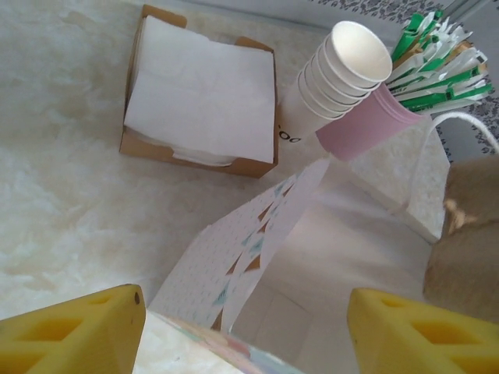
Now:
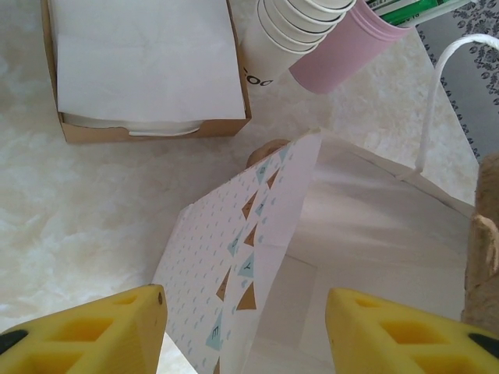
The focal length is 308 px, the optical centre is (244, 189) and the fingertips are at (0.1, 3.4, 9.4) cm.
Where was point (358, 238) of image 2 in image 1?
[349, 274]
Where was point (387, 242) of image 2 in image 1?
[376, 282]
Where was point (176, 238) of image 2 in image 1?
[189, 252]
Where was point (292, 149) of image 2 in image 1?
[306, 170]
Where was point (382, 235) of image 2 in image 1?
[372, 273]
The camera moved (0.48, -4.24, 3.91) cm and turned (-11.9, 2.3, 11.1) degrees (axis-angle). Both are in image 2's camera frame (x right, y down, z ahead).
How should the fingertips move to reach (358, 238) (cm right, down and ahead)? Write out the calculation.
Match in image 1: (349, 274)
Lens distortion: small
Without the rotation = (349, 274) rotated by (11.9, -2.3, -11.1) degrees = (340, 188)
Disparity in y = 188 − 238 = -50 px
Pixels from centre = 188 − 189 = -1 px
Depth = (focal length × move down − pixels from centre × move ahead) / disparity = (308 × (-4.24) − (-1) × 3.91) / (-50) = (-1305.92 − (-3.91)) / (-50) = -1302.01 / (-50) = 26.0 cm
Right of the camera = (x − centre x) × depth / focal length = (358 − 244) × 26.0 / 308 = 9.6 cm
Down from the camera = (y − centre y) × depth / focal length = (238 − 189) × 26.0 / 308 = 4.1 cm
From the fingertips = (right, down, depth) − fingertips = (9.6, 4.1, 26.0) − (0.1, 3.4, 9.4) = (9.5, 0.7, 16.6) cm
Between the fingers? no
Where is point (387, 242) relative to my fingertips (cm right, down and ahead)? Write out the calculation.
Match in image 1: (376, 282)
Lens distortion: small
Without the rotation = (376, 282) rotated by (11.9, -2.3, -11.1) degrees = (366, 191)
Disparity in y = 191 − 242 = -51 px
Pixels from centre = 191 − 189 = 2 px
Depth = (focal length × move down − pixels from centre × move ahead) / disparity = (308 × (-4.24) − 2 × 3.91) / (-51) = (-1305.92 − 7.82) / (-51) = -1313.74 / (-51) = 25.8 cm
Right of the camera = (x − centre x) × depth / focal length = (387 − 244) × 25.8 / 308 = 12.0 cm
Down from the camera = (y − centre y) × depth / focal length = (242 − 189) × 25.8 / 308 = 4.4 cm
From the fingertips = (right, down, depth) − fingertips = (12.0, 4.4, 25.8) − (0.1, 3.4, 9.4) = (11.9, 1.0, 16.4) cm
Between the fingers? no
